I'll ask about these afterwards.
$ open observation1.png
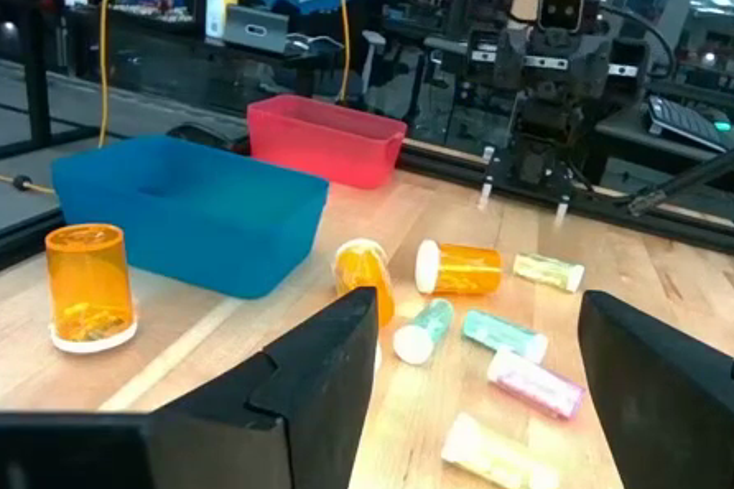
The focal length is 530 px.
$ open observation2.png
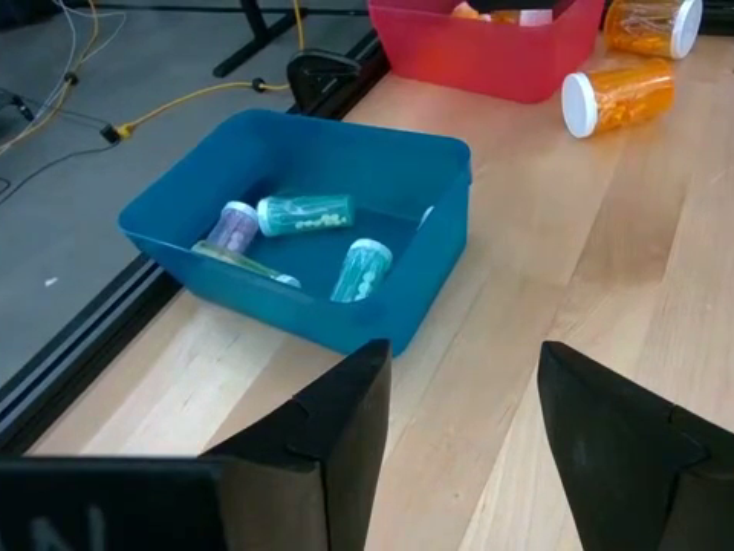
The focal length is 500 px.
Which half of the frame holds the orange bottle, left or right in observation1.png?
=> Left.
